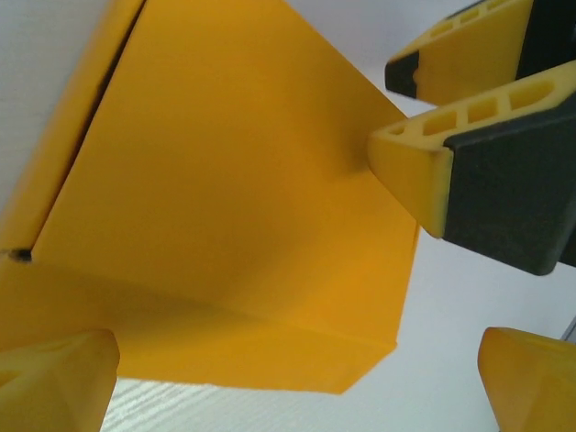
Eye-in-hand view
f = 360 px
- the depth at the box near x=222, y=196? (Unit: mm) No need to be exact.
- 109 mm
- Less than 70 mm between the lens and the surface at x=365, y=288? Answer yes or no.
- no
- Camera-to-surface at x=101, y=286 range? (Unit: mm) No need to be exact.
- 91 mm
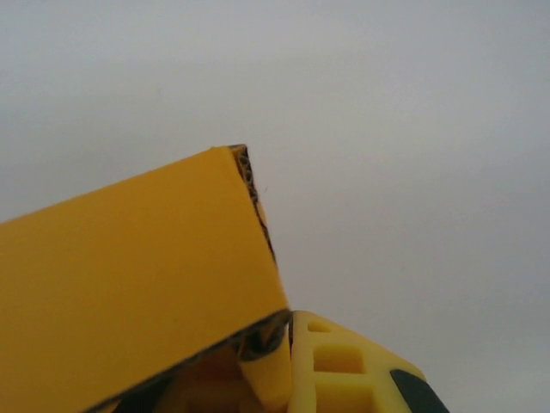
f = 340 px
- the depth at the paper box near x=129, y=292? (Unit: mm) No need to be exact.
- 50 mm
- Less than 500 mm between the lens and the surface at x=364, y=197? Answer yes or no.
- yes
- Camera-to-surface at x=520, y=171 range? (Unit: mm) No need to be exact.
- 229 mm
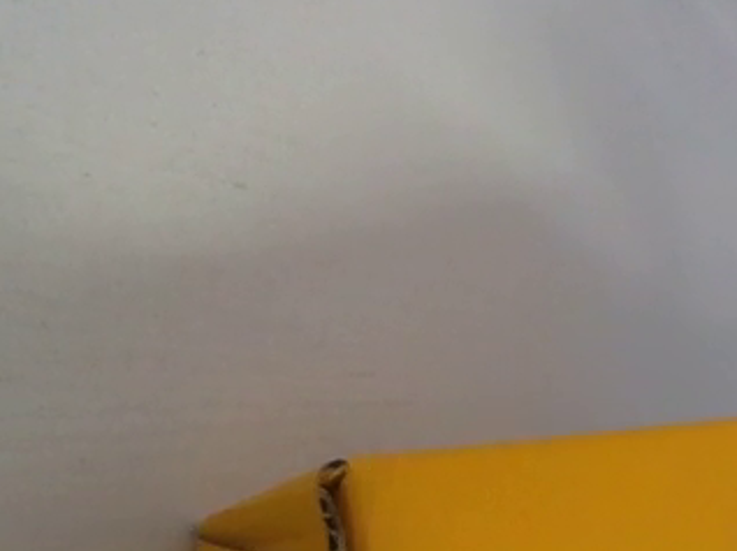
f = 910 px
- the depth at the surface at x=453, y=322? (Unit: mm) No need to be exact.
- 190 mm
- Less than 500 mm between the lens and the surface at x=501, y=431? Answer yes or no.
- yes
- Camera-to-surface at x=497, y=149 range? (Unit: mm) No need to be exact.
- 222 mm
